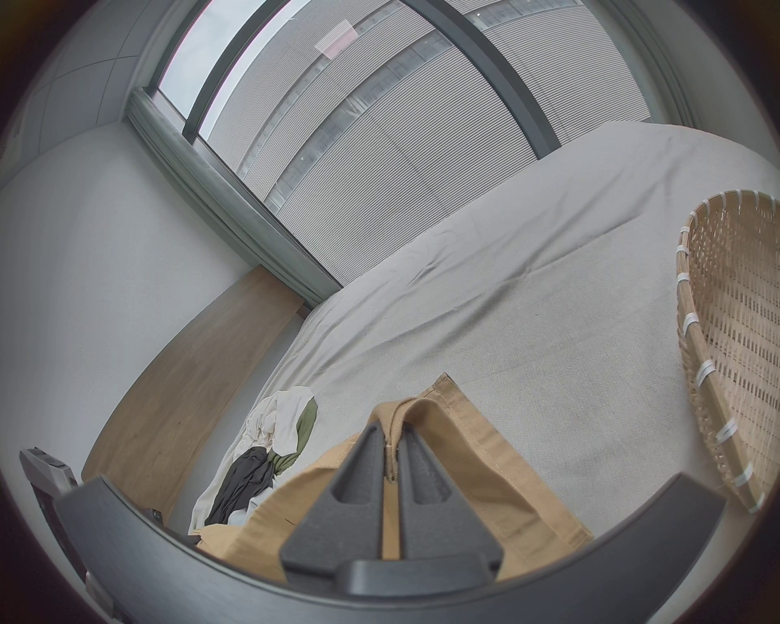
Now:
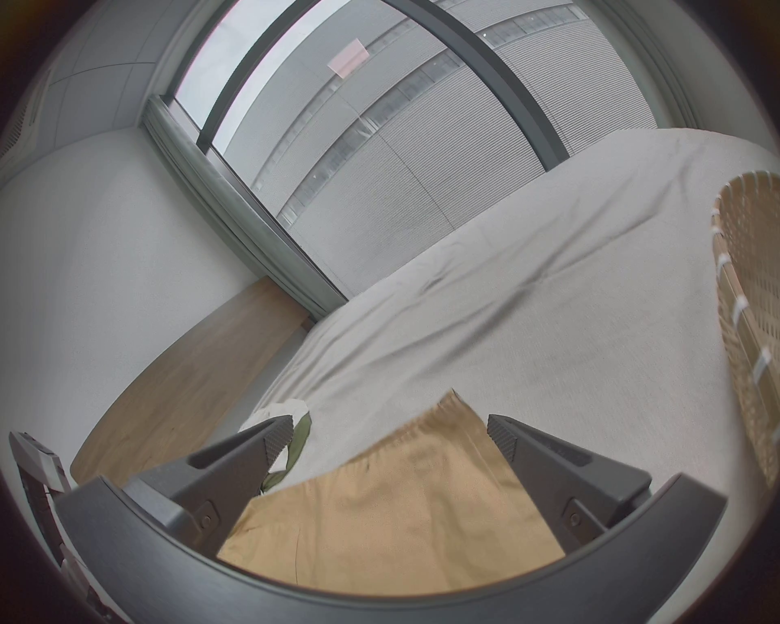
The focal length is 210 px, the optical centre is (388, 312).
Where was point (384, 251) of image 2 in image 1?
[377, 237]
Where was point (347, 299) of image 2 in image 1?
[342, 285]
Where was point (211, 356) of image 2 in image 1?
[211, 348]
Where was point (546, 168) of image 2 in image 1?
[538, 156]
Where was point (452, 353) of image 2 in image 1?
[445, 341]
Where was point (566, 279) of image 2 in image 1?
[547, 276]
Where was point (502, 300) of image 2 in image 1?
[489, 293]
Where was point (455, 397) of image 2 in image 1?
[447, 379]
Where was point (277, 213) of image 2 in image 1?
[264, 198]
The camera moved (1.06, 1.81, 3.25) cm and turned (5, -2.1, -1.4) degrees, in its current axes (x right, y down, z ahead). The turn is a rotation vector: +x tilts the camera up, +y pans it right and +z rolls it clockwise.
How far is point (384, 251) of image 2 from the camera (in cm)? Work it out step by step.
In image 1: (377, 237)
Lens distortion: small
Corrected for the turn = (377, 237) rotated by (-5, 2.1, 1.4) degrees = (386, 257)
Parallax in y = 257 - 251 = 6 px, too small to triangulate
Estimated depth ≈ 110.4 cm
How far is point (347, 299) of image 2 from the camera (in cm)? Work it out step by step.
In image 1: (342, 285)
Lens distortion: small
Corrected for the turn = (342, 285) rotated by (-5, 2.1, 1.4) degrees = (351, 303)
Parallax in x = 351 - 347 = 4 px, too small to triangulate
Estimated depth ≈ 129.8 cm
